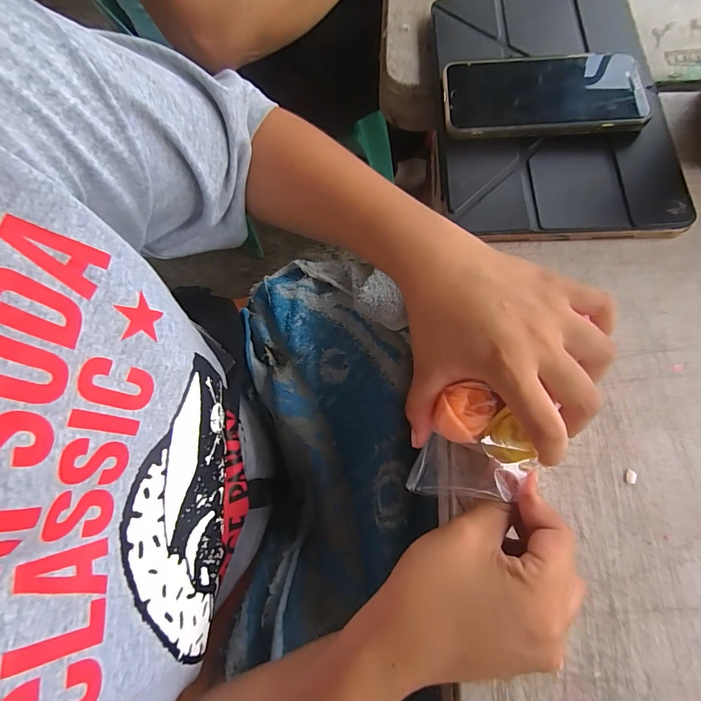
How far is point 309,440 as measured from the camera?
367 millimetres

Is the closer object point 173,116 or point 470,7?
point 173,116

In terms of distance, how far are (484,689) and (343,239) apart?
28.2 centimetres

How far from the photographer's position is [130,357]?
0.713 feet

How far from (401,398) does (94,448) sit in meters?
0.218

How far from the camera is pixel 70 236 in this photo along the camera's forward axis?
0.599ft

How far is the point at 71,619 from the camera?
7.15 inches

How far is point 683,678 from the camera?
20.5cm

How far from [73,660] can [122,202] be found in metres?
0.214

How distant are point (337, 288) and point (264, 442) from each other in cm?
17.3

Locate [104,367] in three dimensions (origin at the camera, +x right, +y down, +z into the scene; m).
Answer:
(-0.121, 0.008, 0.205)

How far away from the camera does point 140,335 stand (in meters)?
0.219

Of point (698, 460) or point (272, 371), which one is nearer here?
point (698, 460)

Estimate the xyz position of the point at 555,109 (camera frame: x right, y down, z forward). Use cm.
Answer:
(16.4, -19.2, 30.1)

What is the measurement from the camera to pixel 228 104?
9.84 inches

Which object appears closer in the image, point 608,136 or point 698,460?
point 698,460

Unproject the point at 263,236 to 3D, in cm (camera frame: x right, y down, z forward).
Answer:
(-24.8, -33.1, 116.1)

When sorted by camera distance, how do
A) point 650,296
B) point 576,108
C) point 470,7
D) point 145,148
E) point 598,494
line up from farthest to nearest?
point 470,7
point 576,108
point 650,296
point 598,494
point 145,148

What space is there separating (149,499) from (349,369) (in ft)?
0.637

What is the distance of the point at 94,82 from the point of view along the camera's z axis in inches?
7.37

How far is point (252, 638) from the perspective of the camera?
339 mm

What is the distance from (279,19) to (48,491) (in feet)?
1.447

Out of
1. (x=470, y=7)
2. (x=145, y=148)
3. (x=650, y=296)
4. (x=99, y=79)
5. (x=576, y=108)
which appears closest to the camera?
(x=99, y=79)
